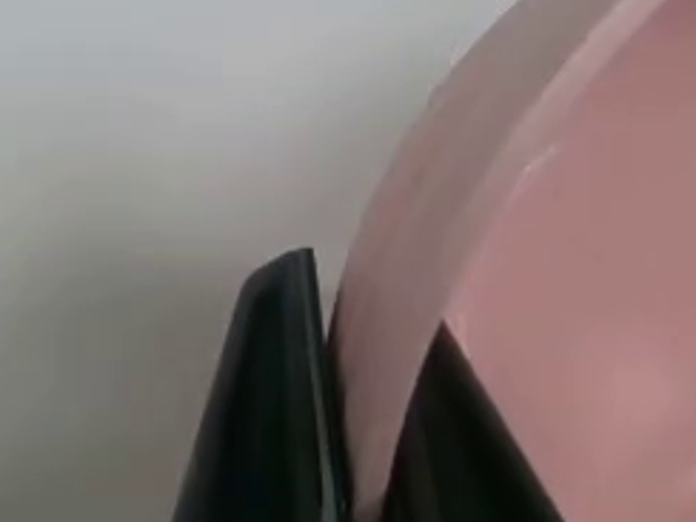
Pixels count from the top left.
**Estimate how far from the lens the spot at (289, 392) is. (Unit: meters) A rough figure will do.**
Estimated at 0.09 meters.

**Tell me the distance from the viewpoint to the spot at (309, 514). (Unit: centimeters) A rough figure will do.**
That's 8 centimeters.

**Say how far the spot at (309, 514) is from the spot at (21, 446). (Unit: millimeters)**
120 millimeters

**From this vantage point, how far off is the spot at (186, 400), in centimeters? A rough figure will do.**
Depth: 20 centimeters.

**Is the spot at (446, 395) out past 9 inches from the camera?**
No

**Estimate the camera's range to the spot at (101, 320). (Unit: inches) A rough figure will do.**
8 inches, roughly.

